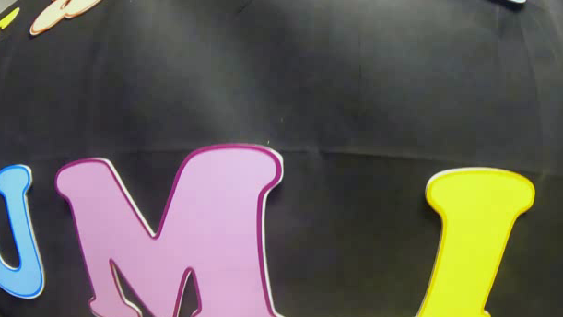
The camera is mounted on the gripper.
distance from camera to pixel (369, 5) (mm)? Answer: 327 mm
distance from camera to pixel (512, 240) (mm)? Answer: 297 mm
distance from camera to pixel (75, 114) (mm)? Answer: 359 mm
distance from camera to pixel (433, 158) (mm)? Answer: 314 mm
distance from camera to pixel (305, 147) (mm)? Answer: 333 mm
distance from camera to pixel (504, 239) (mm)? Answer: 295 mm
